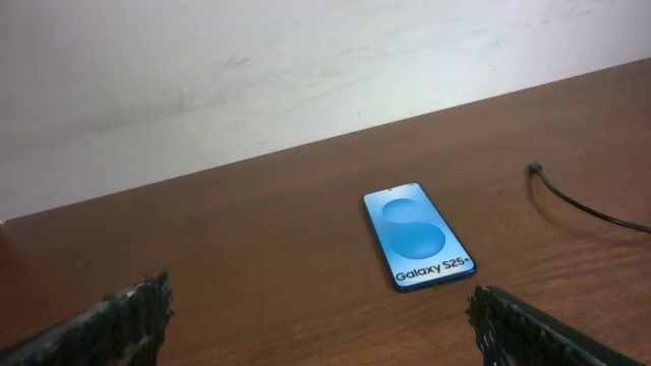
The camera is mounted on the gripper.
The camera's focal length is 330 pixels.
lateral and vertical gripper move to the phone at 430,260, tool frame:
10.0 cm to the right; 13.1 cm down.
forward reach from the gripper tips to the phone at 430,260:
17.8 cm.
